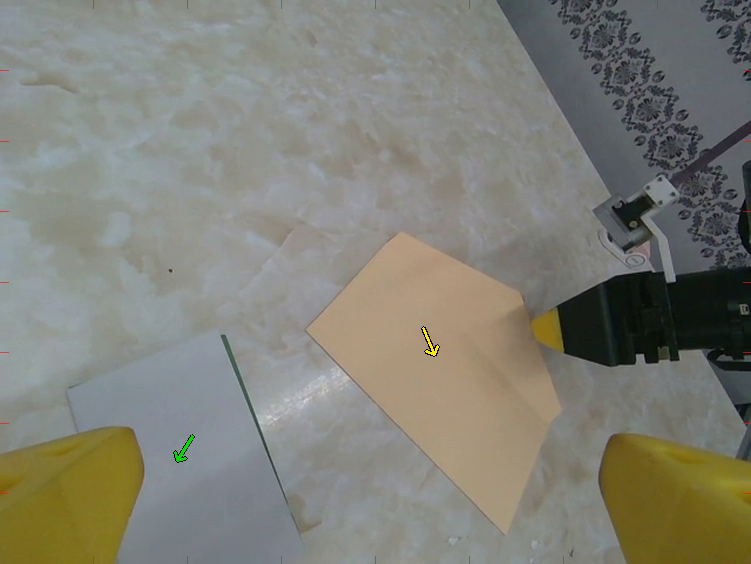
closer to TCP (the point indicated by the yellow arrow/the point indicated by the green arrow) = point indicated by the green arrow
